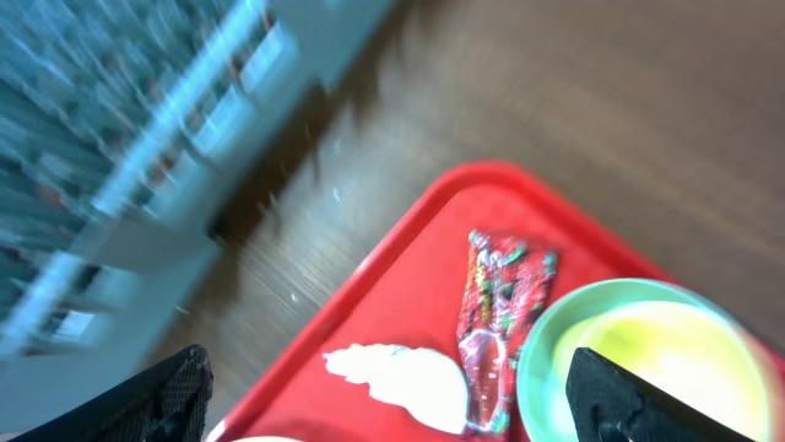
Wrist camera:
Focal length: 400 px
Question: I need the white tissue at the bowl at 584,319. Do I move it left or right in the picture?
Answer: Right

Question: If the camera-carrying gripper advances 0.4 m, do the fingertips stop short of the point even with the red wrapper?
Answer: No

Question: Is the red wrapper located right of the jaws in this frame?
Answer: Yes

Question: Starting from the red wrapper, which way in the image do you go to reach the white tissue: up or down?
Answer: Down

